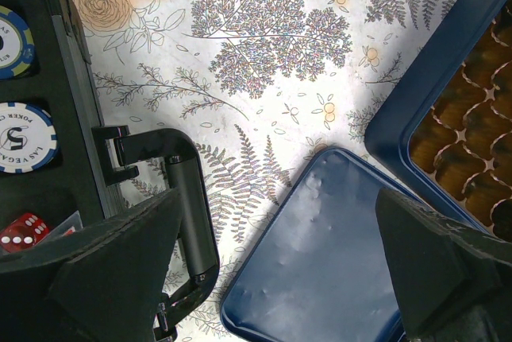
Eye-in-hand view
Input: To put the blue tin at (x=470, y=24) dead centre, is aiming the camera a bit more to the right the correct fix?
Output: yes
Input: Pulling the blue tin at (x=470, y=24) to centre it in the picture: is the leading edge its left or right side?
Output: left
